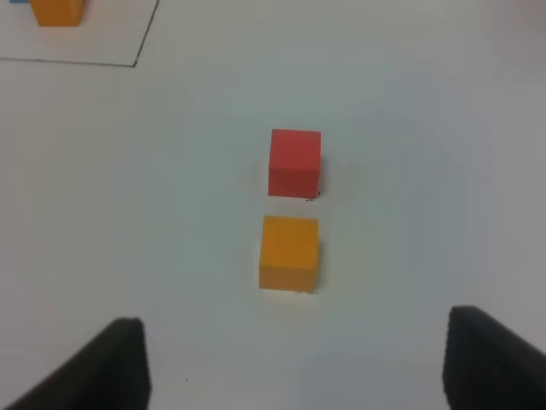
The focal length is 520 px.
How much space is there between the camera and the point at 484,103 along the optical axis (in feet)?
1.68

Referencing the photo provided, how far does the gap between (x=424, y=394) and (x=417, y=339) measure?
1.49 inches

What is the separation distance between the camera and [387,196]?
445 mm

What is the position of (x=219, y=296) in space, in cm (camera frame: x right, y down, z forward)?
(-4.1, 6.8, 38.9)

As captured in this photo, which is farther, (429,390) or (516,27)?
(516,27)

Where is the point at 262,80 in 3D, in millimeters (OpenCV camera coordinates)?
(-13, -125, 520)

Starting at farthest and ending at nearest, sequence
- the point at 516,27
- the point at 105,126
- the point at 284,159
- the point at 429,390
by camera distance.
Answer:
the point at 516,27 > the point at 105,126 > the point at 284,159 > the point at 429,390

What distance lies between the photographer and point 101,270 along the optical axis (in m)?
0.40

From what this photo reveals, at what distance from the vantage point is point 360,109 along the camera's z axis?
50.1 cm

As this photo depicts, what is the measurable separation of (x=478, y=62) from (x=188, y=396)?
0.43m

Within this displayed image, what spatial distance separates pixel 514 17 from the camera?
1.938 feet

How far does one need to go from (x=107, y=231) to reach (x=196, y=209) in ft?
0.24

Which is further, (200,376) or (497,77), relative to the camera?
(497,77)

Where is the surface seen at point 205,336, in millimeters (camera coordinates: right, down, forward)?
(-50, 93, 372)

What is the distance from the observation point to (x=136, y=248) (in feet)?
1.34

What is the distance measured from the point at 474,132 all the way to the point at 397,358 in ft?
0.77

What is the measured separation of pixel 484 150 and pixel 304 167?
0.598 feet

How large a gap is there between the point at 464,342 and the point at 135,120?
0.43 m

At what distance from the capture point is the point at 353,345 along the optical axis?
0.37 meters

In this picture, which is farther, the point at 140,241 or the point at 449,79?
the point at 449,79

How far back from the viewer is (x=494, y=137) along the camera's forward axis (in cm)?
48.7

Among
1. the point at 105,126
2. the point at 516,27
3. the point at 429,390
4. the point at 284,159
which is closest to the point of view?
the point at 429,390

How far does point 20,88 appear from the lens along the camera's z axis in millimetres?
502
